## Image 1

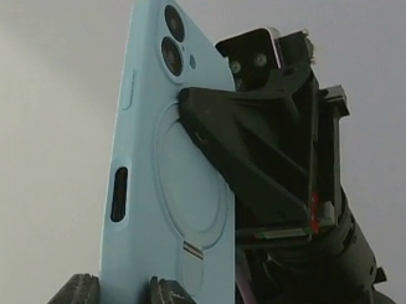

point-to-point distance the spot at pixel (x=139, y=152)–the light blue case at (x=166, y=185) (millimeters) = 17
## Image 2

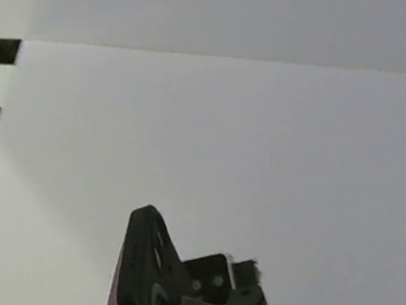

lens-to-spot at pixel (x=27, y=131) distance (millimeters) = 733
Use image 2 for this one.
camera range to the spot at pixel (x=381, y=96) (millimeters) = 676
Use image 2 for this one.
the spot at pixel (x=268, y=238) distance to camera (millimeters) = 631
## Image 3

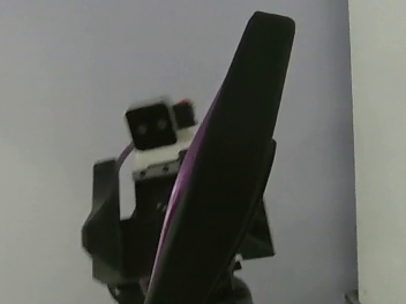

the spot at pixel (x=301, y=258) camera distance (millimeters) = 547
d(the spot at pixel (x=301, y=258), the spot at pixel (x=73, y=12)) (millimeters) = 384
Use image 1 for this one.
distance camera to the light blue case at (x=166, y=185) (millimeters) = 177
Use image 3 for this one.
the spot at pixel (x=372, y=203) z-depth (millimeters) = 493
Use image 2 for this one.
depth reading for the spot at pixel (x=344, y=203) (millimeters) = 633
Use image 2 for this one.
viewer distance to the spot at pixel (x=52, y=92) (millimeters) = 748
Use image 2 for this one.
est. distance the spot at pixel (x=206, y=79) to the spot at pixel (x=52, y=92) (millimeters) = 227
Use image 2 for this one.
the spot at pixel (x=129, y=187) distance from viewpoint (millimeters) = 679
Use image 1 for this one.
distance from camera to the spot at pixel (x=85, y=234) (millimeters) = 705
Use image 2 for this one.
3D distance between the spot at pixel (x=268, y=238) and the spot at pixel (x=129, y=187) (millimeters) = 195
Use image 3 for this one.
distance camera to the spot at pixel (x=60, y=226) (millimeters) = 529
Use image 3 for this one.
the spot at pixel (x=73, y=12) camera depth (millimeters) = 489
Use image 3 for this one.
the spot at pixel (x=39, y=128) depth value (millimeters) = 515
